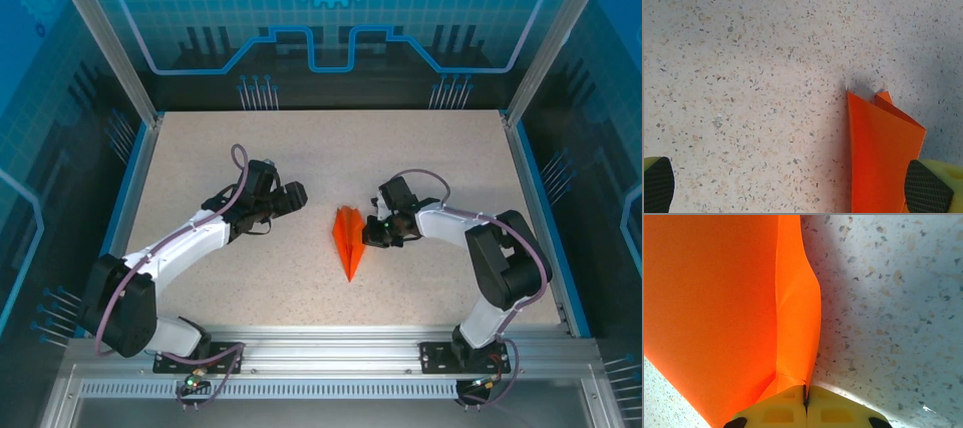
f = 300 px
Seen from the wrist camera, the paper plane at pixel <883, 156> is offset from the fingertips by 7.6 centimeters right.
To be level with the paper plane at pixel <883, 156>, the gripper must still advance 11.0 centimeters.
